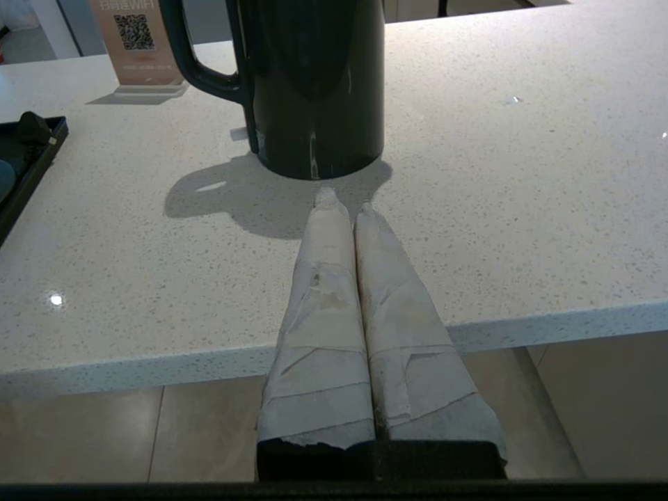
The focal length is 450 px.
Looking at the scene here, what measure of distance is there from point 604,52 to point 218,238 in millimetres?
576

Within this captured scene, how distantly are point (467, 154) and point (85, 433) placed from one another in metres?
1.161

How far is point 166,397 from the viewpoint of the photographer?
1188 mm

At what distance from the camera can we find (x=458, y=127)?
1.647ft

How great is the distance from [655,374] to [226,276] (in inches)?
30.28

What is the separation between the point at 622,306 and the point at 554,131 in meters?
0.234

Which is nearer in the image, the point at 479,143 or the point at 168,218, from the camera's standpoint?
the point at 168,218

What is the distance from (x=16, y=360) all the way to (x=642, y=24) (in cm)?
87.3

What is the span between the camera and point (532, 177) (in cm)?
43.7

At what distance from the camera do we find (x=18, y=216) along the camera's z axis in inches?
16.48

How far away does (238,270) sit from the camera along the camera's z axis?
361 millimetres

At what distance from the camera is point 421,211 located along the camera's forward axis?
1.338 ft

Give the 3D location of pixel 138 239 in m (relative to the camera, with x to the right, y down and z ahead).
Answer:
(-0.175, -0.010, 0.393)

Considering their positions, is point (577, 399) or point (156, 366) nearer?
point (156, 366)

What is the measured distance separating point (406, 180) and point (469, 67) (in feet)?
0.864

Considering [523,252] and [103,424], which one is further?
[103,424]

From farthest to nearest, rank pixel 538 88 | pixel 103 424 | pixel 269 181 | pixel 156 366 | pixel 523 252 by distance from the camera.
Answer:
pixel 103 424 > pixel 538 88 > pixel 269 181 > pixel 523 252 > pixel 156 366

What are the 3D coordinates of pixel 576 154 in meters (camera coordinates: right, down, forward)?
(0.243, -0.096, 0.459)

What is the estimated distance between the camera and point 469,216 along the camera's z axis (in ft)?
1.315

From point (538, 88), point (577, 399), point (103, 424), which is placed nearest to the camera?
point (538, 88)

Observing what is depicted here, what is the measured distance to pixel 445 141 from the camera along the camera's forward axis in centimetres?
48.3

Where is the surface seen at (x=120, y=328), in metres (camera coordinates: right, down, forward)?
(-0.159, 0.058, 0.325)

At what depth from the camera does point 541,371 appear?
3.663ft
